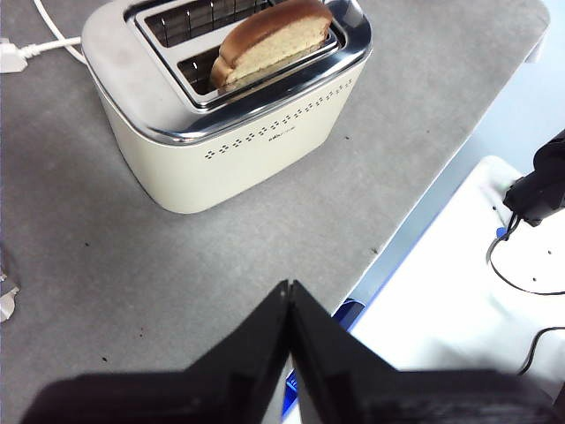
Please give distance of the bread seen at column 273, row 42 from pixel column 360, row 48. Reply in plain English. The 3D distance between the bread seen at column 273, row 42 and pixel column 360, row 48 comes to 100 mm.
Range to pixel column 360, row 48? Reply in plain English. The range from the camera to pixel column 360, row 48 is 371 mm.
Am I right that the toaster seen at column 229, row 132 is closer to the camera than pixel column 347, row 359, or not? No
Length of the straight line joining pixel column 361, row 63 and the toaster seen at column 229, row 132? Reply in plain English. The straight-line distance between pixel column 361, row 63 and the toaster seen at column 229, row 132 is 147 mm.
